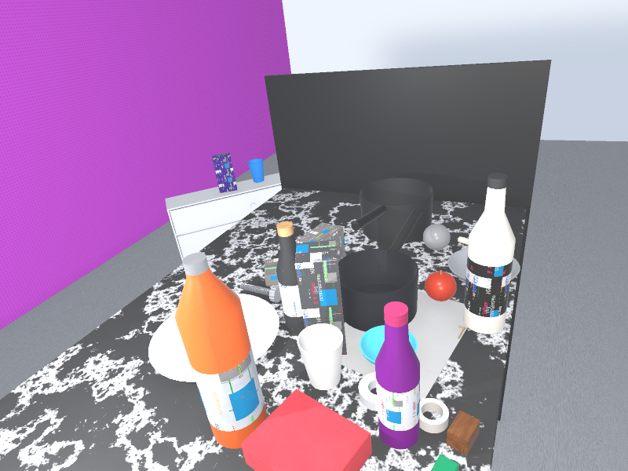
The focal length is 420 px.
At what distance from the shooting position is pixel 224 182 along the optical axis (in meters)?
2.176

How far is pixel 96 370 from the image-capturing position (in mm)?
822

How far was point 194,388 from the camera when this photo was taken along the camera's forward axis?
75.5cm

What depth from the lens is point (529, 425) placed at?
1.621 meters

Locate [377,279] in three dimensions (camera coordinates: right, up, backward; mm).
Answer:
(146, -100, -961)

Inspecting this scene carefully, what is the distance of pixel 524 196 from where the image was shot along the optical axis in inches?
48.02

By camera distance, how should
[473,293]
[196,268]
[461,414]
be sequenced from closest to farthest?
[196,268], [461,414], [473,293]

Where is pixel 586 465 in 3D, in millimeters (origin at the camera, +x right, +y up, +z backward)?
(948, -801, -1466)

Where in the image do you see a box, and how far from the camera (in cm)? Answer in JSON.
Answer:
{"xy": [319, 284], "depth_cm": 71.1}

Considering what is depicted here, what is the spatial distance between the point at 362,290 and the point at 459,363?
0.276 metres

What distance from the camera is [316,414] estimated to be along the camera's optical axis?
2.042ft

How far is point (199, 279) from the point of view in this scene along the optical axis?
530mm

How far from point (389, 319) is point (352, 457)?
19.9 cm

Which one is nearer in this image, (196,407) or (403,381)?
(403,381)

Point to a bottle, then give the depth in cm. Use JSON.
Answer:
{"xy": [220, 353], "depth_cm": 55.3}

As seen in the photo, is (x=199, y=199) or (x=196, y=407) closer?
(x=196, y=407)

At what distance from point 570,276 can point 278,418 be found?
7.719ft

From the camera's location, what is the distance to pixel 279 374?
0.761 m

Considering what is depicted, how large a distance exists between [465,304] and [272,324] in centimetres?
38.2
